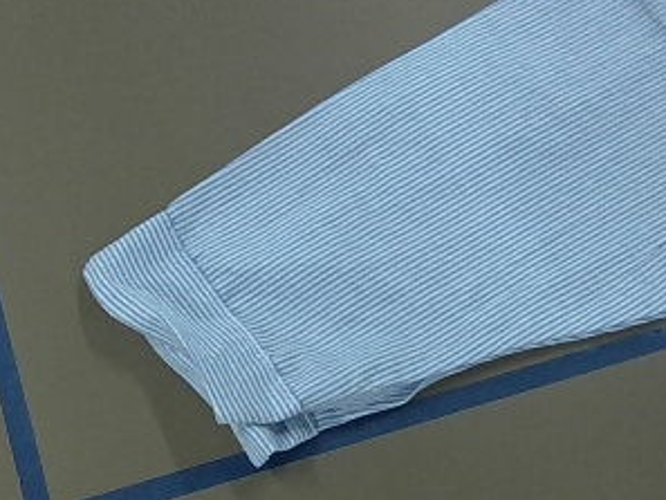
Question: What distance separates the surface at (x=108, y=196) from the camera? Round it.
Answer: 45 cm.

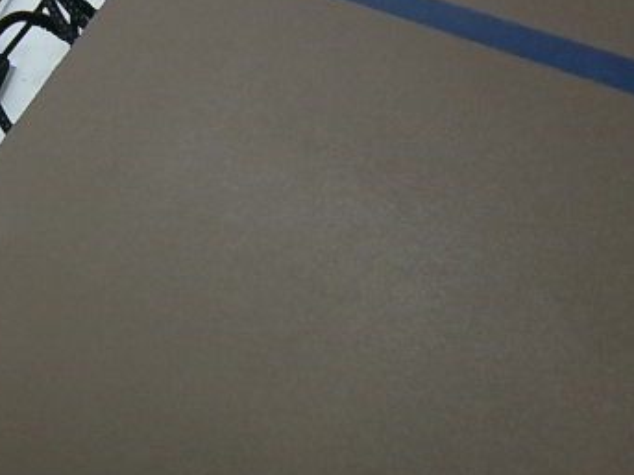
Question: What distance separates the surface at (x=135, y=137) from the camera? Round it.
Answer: 30 cm.

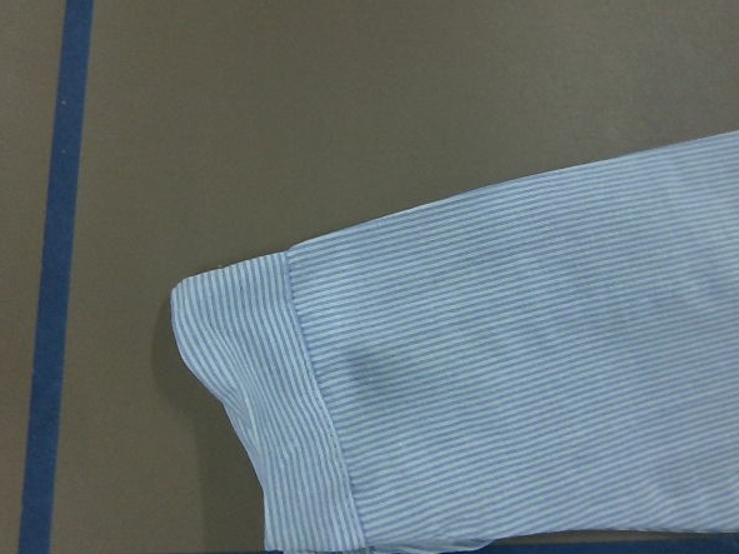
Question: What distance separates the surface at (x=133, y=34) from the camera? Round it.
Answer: 22 cm.

